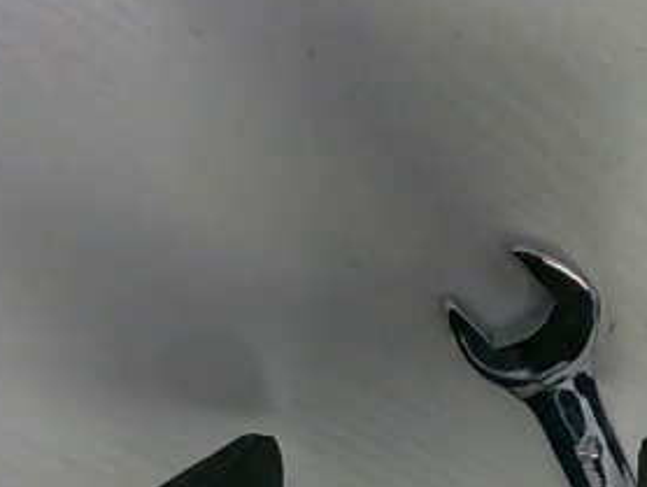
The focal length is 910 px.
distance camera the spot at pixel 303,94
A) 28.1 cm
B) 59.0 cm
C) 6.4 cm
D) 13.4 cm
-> D
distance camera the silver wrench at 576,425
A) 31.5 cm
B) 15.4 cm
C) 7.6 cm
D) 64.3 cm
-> B
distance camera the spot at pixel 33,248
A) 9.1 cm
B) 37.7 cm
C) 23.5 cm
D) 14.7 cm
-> D
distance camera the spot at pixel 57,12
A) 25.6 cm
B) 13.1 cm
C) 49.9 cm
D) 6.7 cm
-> B
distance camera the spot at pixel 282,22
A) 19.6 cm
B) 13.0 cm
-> B
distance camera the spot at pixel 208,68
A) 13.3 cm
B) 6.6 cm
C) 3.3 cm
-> A
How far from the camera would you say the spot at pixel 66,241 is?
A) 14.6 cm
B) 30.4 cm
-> A
